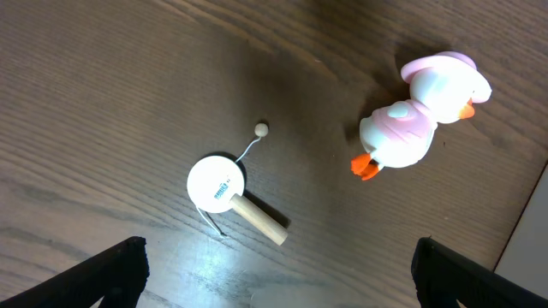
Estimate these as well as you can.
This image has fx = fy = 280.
To get the wooden handle over to the pink-and-white toy, would it have to go right or left in the image? Answer: right
Based on this camera view, which vertical direction (up or down) moves the gripper toward the pink-and-white toy? Answer: up
